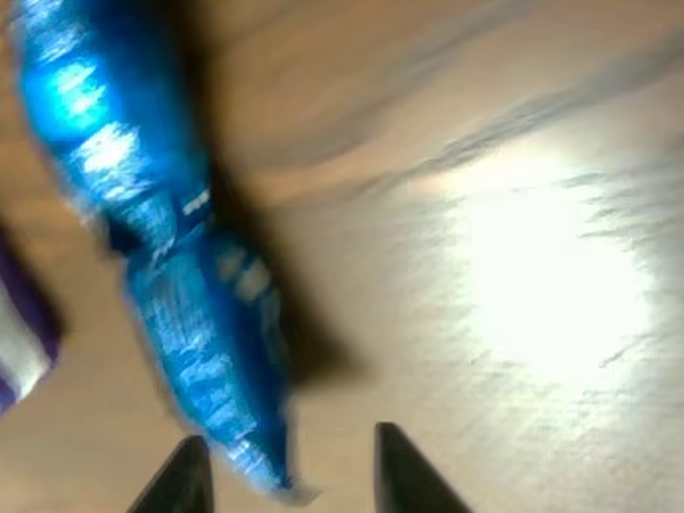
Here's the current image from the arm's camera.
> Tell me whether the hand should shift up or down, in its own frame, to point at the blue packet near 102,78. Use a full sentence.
In the end effector's frame, pointing straight at the blue packet near 102,78 requires the gripper to move up.
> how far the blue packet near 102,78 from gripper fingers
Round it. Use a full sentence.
From the fingertips, the distance to the blue packet near 102,78 comes to 0.11 metres.
